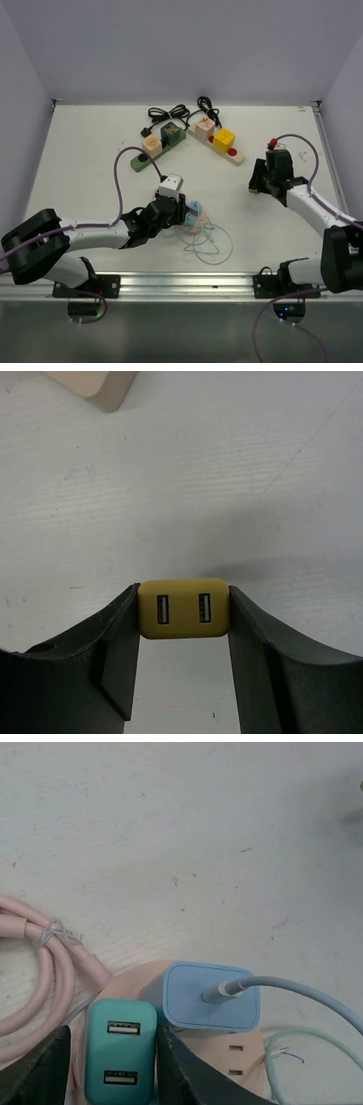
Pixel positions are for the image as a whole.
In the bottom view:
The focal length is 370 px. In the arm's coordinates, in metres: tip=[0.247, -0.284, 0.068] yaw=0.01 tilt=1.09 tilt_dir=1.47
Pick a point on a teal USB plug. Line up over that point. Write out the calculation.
Teal USB plug: pixel (121, 1053)
Going straight down, the gripper lands at: (114, 1032)
Offset right in the picture ≈ 0.000 m
Offset up in the picture ≈ -0.009 m
Picture right, in the arm's axes = (cos(yaw), sin(yaw)) = (cos(0.01), sin(0.01)) = (1.000, 0.010)
Picture up, in the arm's axes = (-sin(yaw), cos(yaw)) = (-0.010, 1.000)
Move = offset right × picture right + offset up × picture up = 0.000 × (1.000, 0.010) + (-0.009) × (-0.010, 1.000) = (0.000, -0.009) m
Goal = tip + move = (0.247, -0.284) + (0.000, -0.009) = (0.247, -0.293) m
Distance to move = √(0.000² + (-0.009)²) = 0.009 m
Lined up to begin with (within 0.02 m)? 0.009 < 0.02, so yes
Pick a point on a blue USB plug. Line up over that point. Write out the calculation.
Blue USB plug: pixel (211, 997)
Going straight down, the gripper lands at: (114, 1032)
Offset right in the picture ≈ 0.035 m
Offset up in the picture ≈ 0.013 m
Picture right, in the arm's axes = (cos(yaw), sin(yaw)) = (cos(0.01), sin(0.01)) = (1.000, 0.010)
Picture up, in the arm's axes = (-sin(yaw), cos(yaw)) = (-0.010, 1.000)
Move = offset right × picture right + offset up × picture up = 0.035 × (1.000, 0.010) + 0.013 × (-0.010, 1.000) = (0.035, 0.013) m
Goal = tip + move = (0.247, -0.284) + (0.035, 0.013) = (0.282, -0.271) m
Distance to move = √(0.035² + 0.013²) = 0.037 m
Lined up to begin with (within 0.02 m)? 0.037 ≥ 0.02, so no
